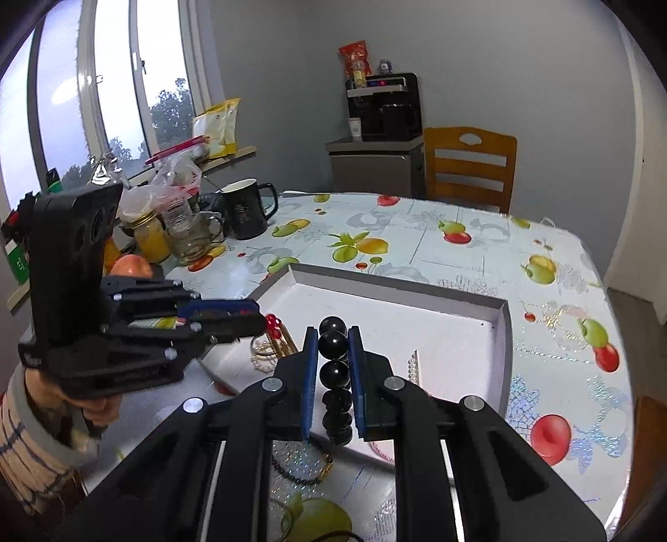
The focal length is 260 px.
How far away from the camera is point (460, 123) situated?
98.6 cm

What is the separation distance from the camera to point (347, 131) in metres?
1.346

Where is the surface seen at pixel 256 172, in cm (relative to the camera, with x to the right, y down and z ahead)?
(-36.8, -50.9, 118.2)

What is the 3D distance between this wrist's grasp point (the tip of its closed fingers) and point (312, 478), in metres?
0.134

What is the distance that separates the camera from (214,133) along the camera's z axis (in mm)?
929

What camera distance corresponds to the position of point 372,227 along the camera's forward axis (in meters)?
0.488

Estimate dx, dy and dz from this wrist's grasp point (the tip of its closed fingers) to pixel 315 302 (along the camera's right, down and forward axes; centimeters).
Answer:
(-2.0, 0.1, 20.8)

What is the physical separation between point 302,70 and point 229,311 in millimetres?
1634

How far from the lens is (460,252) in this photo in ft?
1.240

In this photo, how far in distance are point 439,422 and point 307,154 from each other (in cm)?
160.6

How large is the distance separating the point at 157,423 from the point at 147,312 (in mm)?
159

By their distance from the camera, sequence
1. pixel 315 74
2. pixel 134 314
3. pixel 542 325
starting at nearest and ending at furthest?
pixel 134 314
pixel 542 325
pixel 315 74

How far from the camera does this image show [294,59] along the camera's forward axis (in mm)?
1116

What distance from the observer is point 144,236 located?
48.5 centimetres

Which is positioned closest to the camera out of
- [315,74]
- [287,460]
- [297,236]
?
[287,460]

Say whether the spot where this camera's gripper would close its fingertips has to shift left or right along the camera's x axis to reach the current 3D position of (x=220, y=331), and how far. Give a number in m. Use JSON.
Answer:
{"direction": "left", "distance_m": 0.069}

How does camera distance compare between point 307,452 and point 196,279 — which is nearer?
point 307,452

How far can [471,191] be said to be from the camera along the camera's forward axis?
0.944m

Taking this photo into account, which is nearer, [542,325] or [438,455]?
[438,455]

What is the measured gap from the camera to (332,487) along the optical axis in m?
0.151

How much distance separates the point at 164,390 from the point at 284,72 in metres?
1.540

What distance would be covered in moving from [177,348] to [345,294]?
0.799 ft

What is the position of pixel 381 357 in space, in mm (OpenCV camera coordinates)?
(21, 34, 98)

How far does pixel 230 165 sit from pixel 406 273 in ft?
3.348

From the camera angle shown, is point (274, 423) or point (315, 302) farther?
point (315, 302)

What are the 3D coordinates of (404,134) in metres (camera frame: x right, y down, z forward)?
(0.357, -0.668, 1.063)

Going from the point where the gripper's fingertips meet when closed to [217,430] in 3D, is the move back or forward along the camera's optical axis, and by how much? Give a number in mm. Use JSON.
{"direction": "back", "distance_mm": 66}
